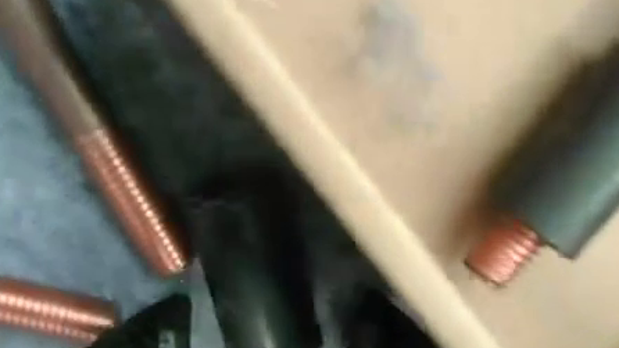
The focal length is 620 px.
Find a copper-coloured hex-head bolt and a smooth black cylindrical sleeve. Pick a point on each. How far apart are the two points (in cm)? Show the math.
Copper-coloured hex-head bolt: at (46, 88), depth ≈ 10.1 cm
Smooth black cylindrical sleeve: at (260, 282), depth ≈ 10.4 cm
Gap across the image ≈ 4.7 cm
Depth gap = 10.4 − 10.1 = 0.3 cm
Distance = √(gap across the image² + depth gap²) = √(4.7² + 0.3²) = 4.7 cm
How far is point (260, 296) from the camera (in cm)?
10.4
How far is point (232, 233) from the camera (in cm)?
10.3
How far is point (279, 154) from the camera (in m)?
0.111
